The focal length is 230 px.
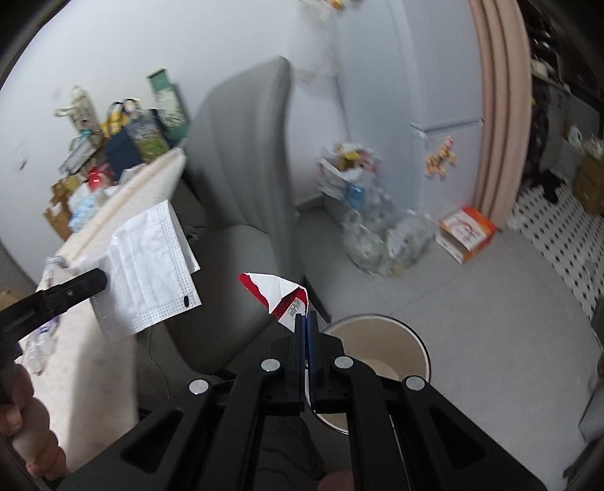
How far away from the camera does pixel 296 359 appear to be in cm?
8.3

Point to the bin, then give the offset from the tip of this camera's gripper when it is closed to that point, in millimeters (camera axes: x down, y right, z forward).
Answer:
[412, 340], offset (121, 211, 265)

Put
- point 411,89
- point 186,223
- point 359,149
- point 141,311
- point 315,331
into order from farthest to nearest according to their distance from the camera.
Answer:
point 186,223 > point 359,149 > point 411,89 > point 141,311 > point 315,331

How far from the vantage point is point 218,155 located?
0.598m

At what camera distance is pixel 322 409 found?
0.213 feet

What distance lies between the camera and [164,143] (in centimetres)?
55.4

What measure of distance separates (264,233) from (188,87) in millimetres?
785

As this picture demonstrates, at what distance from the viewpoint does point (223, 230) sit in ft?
2.412

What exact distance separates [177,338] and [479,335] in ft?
3.327

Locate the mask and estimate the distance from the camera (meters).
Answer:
(147, 268), 0.150 meters

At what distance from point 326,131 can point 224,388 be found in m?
1.235

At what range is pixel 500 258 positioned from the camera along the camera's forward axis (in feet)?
2.691

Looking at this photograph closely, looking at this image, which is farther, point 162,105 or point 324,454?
point 162,105

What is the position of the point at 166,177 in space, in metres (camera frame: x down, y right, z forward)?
(-0.183, -0.304, 0.432)

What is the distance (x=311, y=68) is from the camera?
30.75 inches

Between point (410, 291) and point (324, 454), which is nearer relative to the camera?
point (324, 454)

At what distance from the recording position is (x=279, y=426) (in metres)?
0.290

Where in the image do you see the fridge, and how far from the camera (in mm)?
(415, 94), 530 mm

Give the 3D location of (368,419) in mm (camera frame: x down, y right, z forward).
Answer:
(43, 18, 50)

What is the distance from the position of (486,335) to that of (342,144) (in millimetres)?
1098
